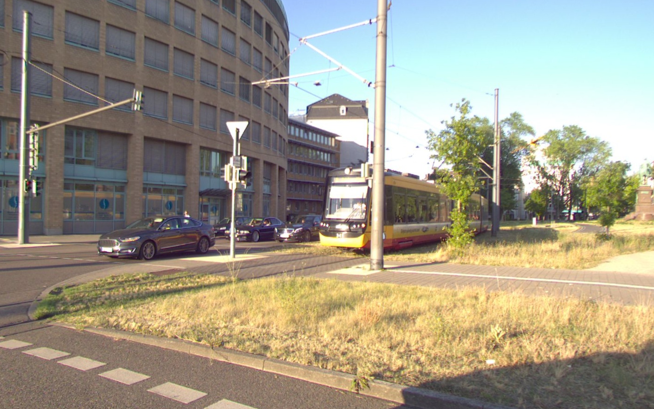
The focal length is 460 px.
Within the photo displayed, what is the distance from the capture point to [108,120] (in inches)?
1170

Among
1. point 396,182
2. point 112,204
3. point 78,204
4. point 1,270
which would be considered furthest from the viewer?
point 112,204

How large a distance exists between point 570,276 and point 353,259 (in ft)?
22.2

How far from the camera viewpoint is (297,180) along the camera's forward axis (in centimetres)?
7888

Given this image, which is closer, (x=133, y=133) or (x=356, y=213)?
(x=356, y=213)

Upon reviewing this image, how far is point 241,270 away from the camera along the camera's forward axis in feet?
38.7

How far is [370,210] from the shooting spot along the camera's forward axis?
18.3 m

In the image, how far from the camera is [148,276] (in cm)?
1041

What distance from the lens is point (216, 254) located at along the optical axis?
16.6 m

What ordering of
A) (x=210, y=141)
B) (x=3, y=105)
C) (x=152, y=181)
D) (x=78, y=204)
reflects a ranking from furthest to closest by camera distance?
(x=210, y=141), (x=152, y=181), (x=78, y=204), (x=3, y=105)

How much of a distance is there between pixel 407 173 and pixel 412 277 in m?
12.4

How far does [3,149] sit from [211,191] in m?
15.7

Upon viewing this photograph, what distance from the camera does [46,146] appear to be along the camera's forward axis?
2722 cm

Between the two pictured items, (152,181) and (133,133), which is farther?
(152,181)

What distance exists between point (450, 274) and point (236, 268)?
213 inches

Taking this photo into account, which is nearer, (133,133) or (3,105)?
(3,105)

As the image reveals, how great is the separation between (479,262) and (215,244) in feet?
31.0

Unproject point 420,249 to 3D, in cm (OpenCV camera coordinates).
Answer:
(430, 202, 2224)

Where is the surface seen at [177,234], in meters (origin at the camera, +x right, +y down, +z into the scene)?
(-5.15, 1.01, 15.53)

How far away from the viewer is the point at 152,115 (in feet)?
108

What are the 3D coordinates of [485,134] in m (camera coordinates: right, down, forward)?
(5.43, -2.34, 16.64)

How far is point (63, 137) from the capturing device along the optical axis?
2742cm

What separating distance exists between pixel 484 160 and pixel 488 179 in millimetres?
746
